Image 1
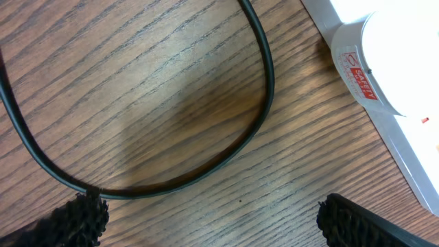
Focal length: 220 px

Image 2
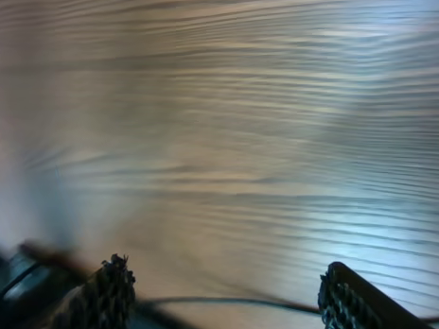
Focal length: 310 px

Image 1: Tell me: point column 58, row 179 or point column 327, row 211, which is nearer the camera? Point column 327, row 211
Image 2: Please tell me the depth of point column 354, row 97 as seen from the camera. 17.0 centimetres
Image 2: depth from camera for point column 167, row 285 34.6 centimetres
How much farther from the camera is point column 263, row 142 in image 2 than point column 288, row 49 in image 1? 7.9 centimetres
